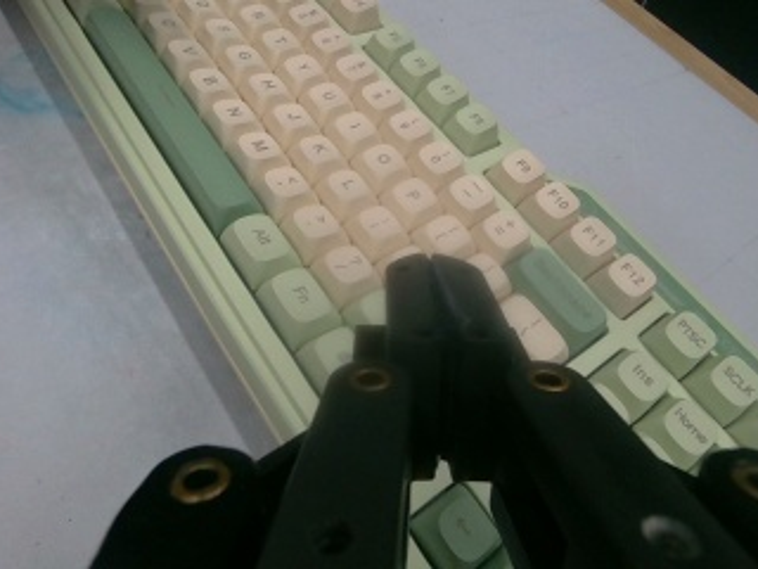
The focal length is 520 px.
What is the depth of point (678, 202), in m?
0.279
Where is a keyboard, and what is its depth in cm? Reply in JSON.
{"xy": [316, 160], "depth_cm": 18.2}
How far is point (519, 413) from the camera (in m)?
0.069
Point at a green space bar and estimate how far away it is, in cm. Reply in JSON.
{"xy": [219, 193], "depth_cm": 16.6}
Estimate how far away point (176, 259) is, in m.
0.169
